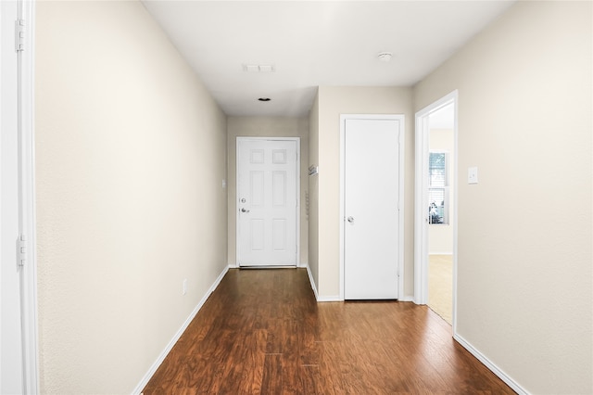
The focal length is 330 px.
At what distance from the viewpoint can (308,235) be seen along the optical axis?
538 cm

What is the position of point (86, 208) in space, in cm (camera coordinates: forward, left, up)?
(147, 92, -5)

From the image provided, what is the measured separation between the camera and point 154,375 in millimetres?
2191

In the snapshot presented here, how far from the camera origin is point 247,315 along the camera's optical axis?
330 cm

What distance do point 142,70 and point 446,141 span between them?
5.83 meters

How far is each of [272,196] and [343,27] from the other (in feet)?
11.0

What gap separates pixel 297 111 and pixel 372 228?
7.19 feet

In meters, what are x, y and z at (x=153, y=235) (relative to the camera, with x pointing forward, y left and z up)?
(2.23, 0.96, -0.25)

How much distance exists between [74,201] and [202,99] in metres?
2.48

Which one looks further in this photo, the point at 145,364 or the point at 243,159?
the point at 243,159

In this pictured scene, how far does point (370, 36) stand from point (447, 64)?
34.8 inches

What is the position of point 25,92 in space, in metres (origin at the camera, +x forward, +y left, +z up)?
(1.10, 0.89, 0.35)

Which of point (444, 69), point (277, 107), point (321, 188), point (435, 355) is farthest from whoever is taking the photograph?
point (277, 107)

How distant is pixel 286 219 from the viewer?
214 inches

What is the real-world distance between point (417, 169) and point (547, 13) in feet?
6.44

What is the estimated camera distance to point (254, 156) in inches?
213

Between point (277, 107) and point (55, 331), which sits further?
point (277, 107)

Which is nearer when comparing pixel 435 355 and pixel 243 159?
pixel 435 355

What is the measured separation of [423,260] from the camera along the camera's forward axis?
3670mm

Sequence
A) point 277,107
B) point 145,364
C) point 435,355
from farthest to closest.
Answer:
point 277,107 > point 435,355 > point 145,364

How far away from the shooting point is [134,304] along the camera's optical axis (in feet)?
6.44

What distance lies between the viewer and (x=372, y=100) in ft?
12.3

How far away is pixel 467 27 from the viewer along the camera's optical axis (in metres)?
2.38
